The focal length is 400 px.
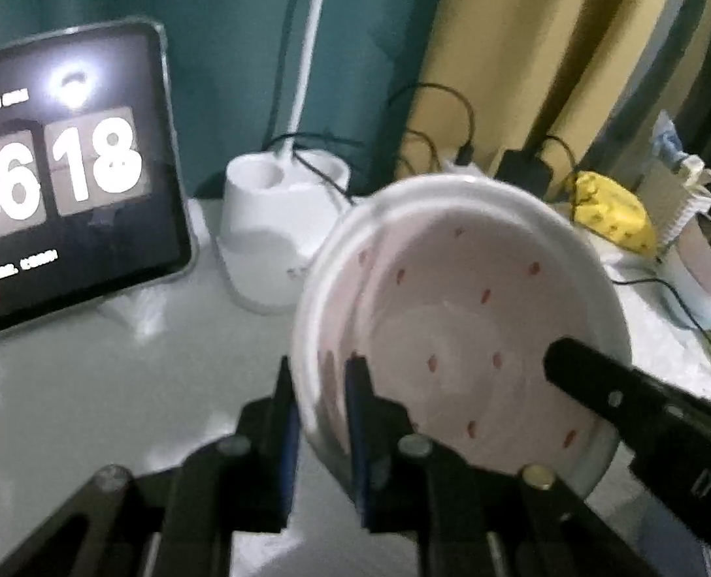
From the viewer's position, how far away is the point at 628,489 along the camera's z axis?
222 millimetres

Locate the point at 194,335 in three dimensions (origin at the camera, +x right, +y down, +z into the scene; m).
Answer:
(-0.101, 0.031, 0.239)

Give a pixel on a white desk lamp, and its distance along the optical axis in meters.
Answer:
(281,233), 0.274 meters

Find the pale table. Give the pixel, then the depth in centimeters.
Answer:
(75, 370), 19.7 centimeters

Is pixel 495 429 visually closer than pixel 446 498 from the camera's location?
No

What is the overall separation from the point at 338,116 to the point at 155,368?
250 mm

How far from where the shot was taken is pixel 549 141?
375mm

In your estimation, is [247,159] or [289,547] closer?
[289,547]

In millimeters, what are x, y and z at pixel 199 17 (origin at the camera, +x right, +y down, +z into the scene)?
(-97, -174, 200)

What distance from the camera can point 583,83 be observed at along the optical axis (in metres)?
0.315

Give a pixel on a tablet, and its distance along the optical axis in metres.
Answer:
[10, 188], 0.166 metres

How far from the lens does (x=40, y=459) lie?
15.4 centimetres

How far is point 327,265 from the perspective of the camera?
11.8 cm

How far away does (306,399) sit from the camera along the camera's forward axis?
0.099 metres

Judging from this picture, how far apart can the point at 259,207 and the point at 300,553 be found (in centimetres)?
21.1

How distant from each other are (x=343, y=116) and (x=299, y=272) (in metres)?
0.147

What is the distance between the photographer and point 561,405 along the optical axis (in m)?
0.134

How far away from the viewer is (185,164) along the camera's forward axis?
281 millimetres

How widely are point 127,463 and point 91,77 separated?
22.7 centimetres

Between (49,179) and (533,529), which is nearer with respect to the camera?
(533,529)
